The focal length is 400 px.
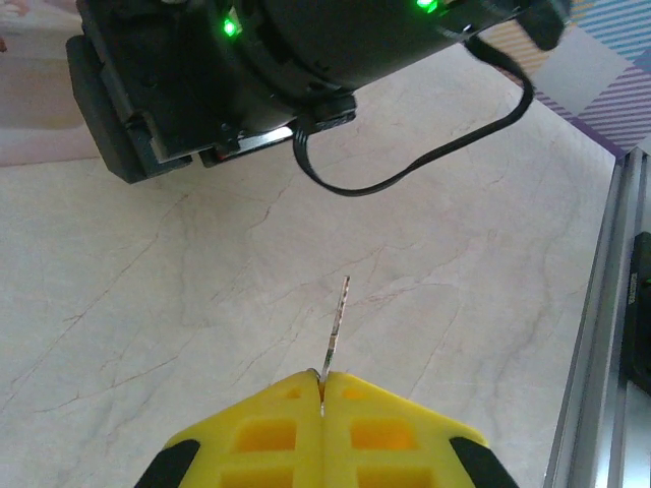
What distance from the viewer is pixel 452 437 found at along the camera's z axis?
6.3 centimetres

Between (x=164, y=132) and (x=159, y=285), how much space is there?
0.343ft

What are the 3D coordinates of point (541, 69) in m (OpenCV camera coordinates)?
(0.325, -0.258, 0.579)

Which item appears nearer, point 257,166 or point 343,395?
point 343,395

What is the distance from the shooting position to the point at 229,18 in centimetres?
11.4

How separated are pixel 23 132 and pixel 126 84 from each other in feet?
0.52

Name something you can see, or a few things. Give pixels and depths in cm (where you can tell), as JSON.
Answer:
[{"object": "key", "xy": [337, 324]}, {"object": "black cable", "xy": [438, 154]}, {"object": "pale table", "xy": [152, 305], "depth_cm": 21.2}]

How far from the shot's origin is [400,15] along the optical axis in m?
0.08

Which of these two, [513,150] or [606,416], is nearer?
[606,416]

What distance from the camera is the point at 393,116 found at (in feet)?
1.29

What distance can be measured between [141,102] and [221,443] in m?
0.12

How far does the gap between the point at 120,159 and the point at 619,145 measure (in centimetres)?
67.2

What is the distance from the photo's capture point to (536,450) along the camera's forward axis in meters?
0.24

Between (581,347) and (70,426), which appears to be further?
(581,347)

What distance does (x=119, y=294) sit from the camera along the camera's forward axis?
209 mm

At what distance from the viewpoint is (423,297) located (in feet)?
0.91

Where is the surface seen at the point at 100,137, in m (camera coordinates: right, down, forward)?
(-0.096, -0.047, 0.172)

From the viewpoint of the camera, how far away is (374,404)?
0.07m
